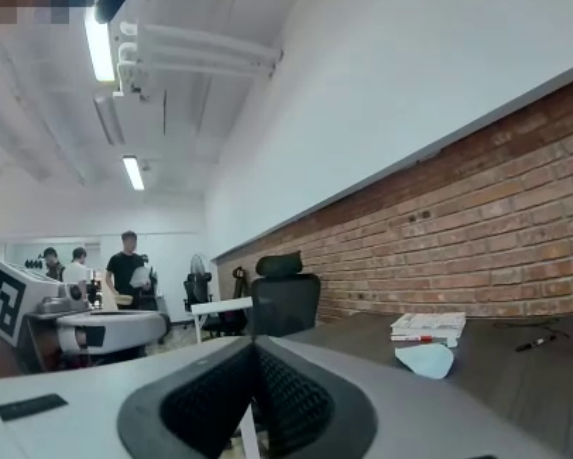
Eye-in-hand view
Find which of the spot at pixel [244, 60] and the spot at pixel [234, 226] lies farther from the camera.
the spot at pixel [234, 226]
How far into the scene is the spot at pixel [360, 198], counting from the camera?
1.20 meters
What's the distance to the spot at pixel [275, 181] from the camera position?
1.80 meters
